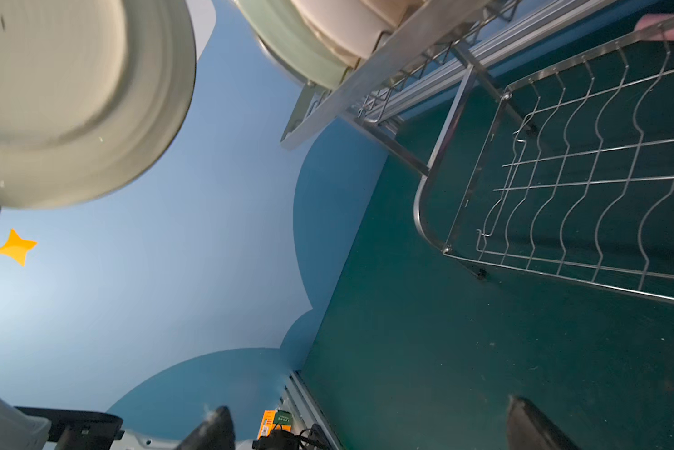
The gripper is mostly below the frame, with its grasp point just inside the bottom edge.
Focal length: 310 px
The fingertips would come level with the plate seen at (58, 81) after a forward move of 14.4 cm.
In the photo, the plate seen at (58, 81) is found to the left of the gripper.
